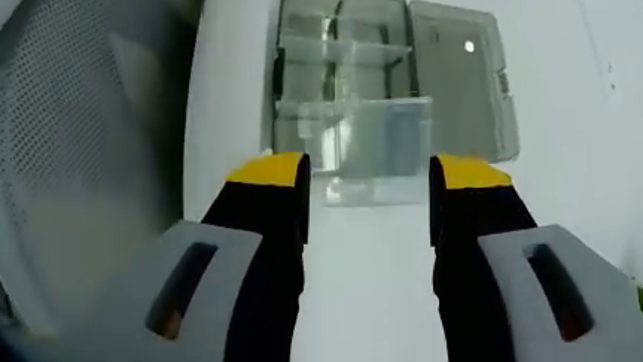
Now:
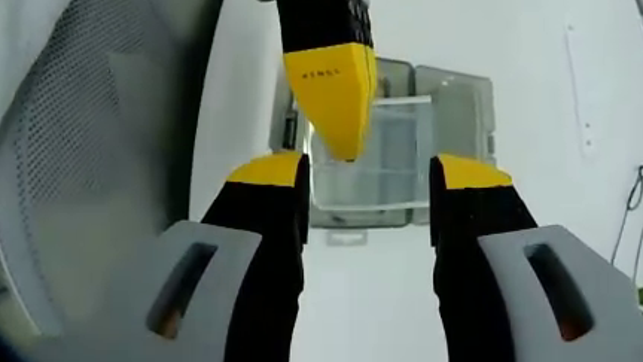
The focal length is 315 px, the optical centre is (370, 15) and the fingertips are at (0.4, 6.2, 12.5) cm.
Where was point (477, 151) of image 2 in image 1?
[489, 91]
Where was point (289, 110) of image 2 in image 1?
[276, 50]
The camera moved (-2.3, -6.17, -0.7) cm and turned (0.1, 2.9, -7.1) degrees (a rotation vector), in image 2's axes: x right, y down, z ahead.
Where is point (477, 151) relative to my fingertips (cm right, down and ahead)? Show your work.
Same point in image 1: (489, 91)
Lens distortion: too large to triangulate
Estimated depth: about 32.2 cm
Right of the camera: about 12.2 cm
Down from the camera: about 15.5 cm
From the fingertips = (right, down, depth) - fingertips = (12.2, 15.5, 32.2) - (0.4, 6.2, 12.5) = (11.8, 9.3, 19.7) cm
Between the fingers? no
